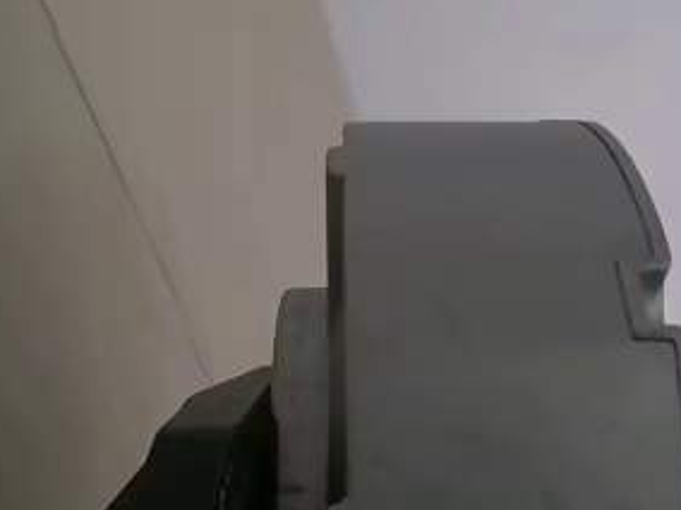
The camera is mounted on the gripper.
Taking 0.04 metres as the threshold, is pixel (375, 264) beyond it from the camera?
Yes
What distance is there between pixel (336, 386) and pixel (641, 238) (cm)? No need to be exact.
3 centimetres
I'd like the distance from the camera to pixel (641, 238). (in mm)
83 millimetres
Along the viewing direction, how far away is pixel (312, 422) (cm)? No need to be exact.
8 centimetres
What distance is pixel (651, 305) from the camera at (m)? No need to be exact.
0.08 metres
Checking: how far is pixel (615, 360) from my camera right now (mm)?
75 millimetres
